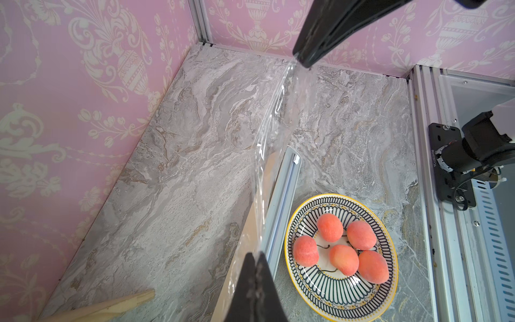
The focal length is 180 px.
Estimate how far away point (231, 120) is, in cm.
50.5
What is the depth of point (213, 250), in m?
0.377
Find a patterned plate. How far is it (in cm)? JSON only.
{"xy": [340, 296], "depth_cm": 33.3}
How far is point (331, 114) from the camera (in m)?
0.506
